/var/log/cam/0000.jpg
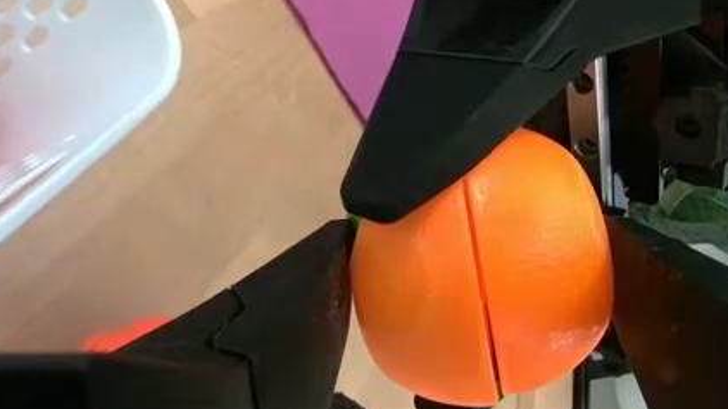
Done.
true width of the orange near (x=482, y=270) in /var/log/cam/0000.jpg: 4.8 cm
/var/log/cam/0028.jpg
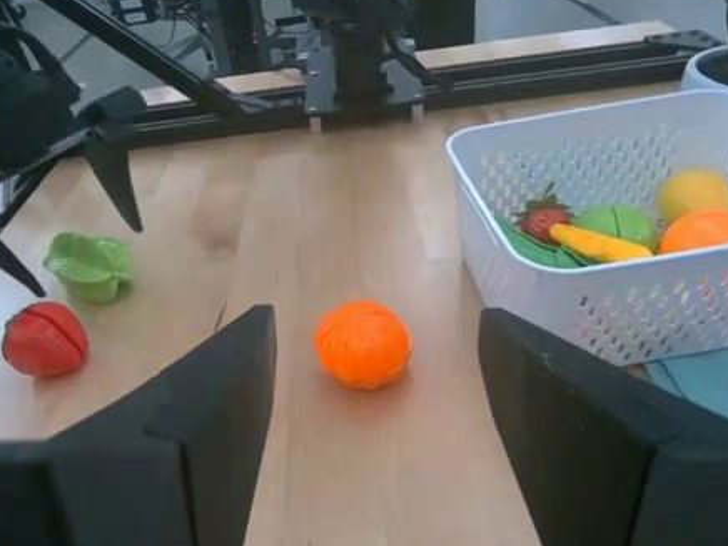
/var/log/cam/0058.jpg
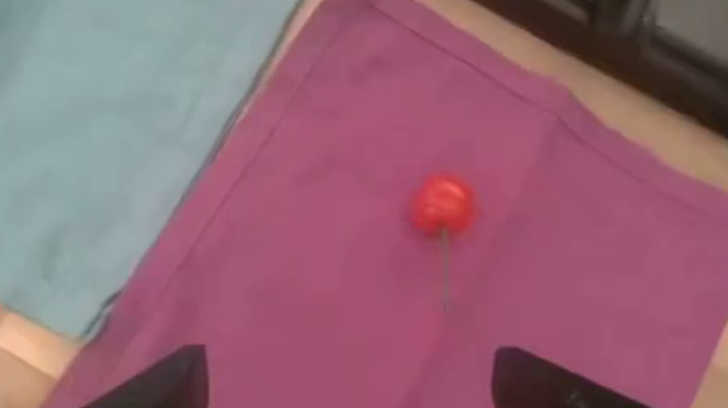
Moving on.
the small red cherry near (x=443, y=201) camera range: 22.5 cm
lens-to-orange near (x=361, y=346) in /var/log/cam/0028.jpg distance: 28.9 cm
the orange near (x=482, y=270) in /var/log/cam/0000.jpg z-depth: 9.0 cm
